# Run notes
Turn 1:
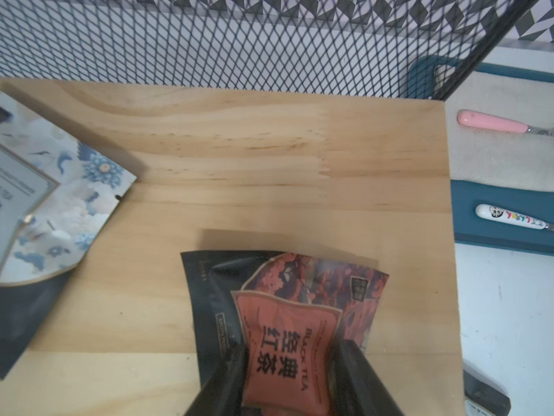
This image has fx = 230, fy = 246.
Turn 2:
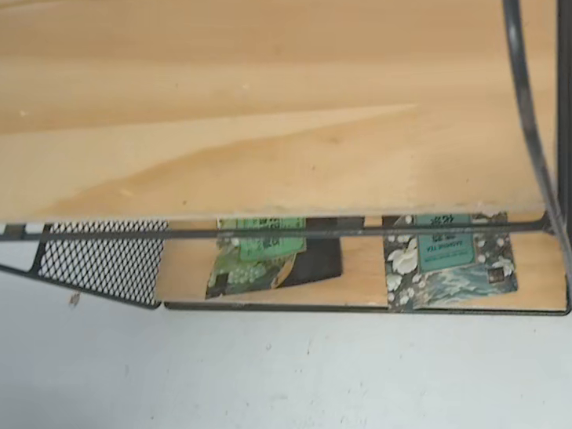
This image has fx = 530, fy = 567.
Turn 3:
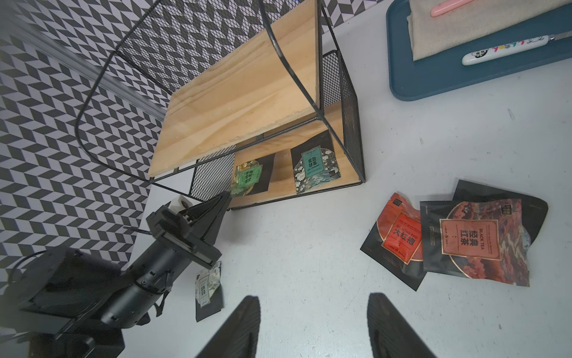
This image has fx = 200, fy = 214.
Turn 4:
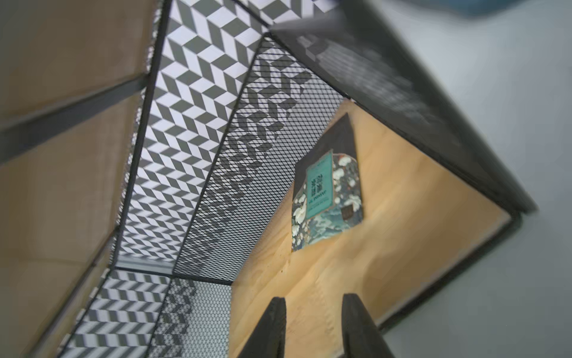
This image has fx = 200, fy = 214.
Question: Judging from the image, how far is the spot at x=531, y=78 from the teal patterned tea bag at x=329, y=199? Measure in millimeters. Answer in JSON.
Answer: {"result_mm": 112}

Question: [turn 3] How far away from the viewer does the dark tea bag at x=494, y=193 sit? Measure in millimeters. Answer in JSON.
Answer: {"result_mm": 224}

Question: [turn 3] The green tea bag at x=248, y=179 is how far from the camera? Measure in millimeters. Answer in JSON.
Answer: {"result_mm": 404}

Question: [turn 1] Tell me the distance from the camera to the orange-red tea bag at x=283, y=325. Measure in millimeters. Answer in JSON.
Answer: {"result_mm": 80}

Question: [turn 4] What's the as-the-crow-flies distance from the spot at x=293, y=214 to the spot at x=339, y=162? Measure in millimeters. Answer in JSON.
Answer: {"result_mm": 67}

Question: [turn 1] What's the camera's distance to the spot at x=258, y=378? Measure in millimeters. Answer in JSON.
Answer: {"result_mm": 75}

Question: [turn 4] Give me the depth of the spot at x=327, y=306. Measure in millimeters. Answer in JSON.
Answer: {"result_mm": 124}

